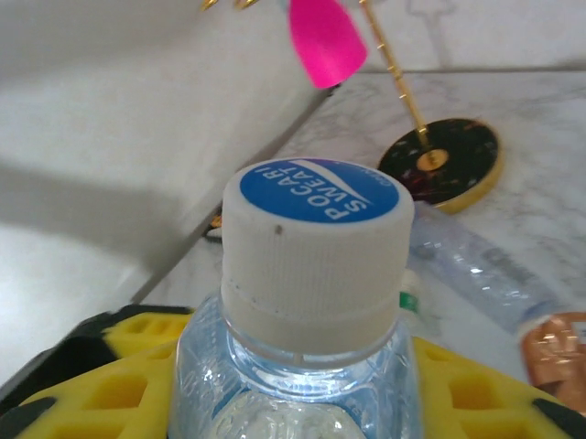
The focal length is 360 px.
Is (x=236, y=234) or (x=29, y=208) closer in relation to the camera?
(x=236, y=234)

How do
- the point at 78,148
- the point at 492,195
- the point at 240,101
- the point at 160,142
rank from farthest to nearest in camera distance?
the point at 240,101 > the point at 160,142 > the point at 78,148 > the point at 492,195

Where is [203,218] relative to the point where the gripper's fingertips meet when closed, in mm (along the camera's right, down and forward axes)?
(-186, -45, 657)

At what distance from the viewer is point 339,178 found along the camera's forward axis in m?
0.074

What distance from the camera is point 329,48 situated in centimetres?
42.0

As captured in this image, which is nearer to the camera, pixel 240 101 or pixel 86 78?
pixel 86 78

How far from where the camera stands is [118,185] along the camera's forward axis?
2.076 ft

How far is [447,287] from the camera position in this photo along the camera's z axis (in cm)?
36.1

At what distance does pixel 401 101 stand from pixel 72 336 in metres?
0.576

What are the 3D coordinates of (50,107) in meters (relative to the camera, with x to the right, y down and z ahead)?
(-0.366, -0.174, 0.539)

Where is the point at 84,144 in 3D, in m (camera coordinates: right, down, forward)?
(-0.339, -0.126, 0.582)

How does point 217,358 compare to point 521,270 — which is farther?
point 521,270

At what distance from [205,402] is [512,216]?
392 mm

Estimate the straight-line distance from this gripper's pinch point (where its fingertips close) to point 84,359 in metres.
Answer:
0.126

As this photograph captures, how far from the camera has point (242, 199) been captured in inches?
2.55

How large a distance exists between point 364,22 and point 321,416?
69.3 centimetres

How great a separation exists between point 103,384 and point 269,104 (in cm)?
74.2

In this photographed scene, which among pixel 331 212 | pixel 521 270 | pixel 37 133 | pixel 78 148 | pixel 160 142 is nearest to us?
pixel 331 212

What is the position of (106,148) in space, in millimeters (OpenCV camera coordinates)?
(-313, -125, 603)

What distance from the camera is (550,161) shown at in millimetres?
384

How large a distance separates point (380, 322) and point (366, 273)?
0.49 inches

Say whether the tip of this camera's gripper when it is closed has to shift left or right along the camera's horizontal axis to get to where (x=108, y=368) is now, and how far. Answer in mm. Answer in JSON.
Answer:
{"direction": "left", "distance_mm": 38}

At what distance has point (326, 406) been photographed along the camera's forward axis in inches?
2.52

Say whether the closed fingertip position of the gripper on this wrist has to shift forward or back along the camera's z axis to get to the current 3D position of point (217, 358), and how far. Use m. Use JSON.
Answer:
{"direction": "back", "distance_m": 0.021}

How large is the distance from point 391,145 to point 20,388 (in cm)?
47.6

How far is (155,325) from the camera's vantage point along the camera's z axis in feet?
0.553

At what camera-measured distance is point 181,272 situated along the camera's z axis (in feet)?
2.102
